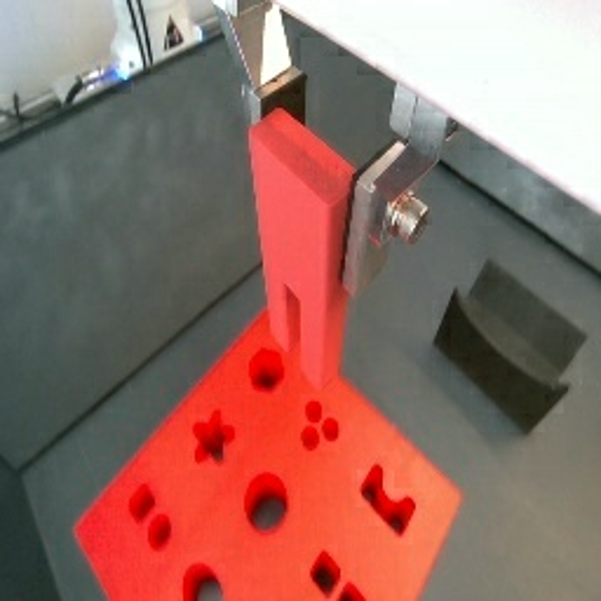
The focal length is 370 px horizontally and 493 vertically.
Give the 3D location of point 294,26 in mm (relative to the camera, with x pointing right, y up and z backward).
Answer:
(2, 284, -501)

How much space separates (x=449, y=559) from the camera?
12.98 inches

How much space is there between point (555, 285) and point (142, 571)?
1.741 ft

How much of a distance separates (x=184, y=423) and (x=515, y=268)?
444 mm

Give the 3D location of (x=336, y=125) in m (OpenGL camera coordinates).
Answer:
(0.064, 0.196, -0.539)

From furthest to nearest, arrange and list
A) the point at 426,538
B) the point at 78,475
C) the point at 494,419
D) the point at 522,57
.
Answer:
the point at 494,419, the point at 78,475, the point at 426,538, the point at 522,57

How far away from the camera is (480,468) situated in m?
0.368

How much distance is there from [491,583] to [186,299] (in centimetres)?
37.9

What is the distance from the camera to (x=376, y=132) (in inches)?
22.72

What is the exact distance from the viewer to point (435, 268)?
1.617ft

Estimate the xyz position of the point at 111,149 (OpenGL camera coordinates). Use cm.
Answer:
(-19.8, 12.6, -39.8)

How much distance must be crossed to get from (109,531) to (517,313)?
458 mm

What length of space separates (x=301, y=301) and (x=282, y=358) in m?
0.221

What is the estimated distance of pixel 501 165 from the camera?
21.32 inches

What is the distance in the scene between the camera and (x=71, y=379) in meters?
0.386

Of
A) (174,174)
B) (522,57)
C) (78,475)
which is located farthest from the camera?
(174,174)

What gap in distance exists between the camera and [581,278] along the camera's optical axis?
483mm

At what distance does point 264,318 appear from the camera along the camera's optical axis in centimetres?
39.4

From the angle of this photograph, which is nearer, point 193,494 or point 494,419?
point 193,494

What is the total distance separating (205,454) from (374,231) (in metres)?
0.276

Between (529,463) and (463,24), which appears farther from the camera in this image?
(529,463)

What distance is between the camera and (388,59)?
80mm

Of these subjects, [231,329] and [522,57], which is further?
[231,329]
